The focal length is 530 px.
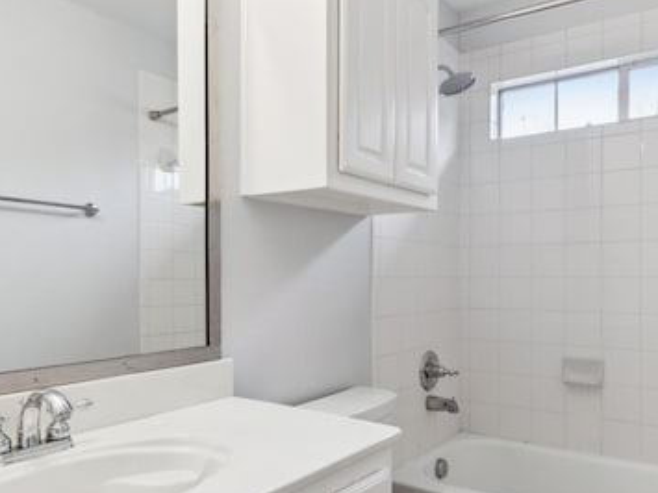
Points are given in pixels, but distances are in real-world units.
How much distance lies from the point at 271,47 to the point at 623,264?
1.69 m

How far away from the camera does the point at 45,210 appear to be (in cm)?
112

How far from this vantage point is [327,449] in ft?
3.00

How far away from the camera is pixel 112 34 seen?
1.27 metres

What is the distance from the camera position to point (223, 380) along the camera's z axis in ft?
4.48

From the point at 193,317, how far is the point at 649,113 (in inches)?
80.2

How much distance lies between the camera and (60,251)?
1140 mm

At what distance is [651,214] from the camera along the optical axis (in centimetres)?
213

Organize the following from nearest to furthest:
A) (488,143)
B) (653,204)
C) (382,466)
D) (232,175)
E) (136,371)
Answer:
(382,466)
(136,371)
(232,175)
(653,204)
(488,143)

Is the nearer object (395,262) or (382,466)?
(382,466)

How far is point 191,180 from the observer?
1.40 metres

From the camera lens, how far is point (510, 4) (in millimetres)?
2521

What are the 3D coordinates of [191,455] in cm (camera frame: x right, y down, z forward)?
(-25, 39, 97)

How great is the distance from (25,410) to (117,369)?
0.80 feet

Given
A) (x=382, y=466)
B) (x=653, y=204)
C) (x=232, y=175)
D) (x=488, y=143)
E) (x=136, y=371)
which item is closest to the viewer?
(x=382, y=466)

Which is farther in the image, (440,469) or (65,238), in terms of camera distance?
(440,469)

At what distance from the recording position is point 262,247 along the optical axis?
61.0 inches

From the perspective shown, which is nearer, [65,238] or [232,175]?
[65,238]

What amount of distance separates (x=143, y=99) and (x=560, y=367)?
6.52ft

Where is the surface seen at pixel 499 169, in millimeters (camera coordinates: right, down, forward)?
(824, -362, 2535)

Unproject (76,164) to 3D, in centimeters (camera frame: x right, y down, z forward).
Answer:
(-52, -17, 118)

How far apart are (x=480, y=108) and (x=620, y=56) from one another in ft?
2.05

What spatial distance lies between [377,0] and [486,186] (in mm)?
1305
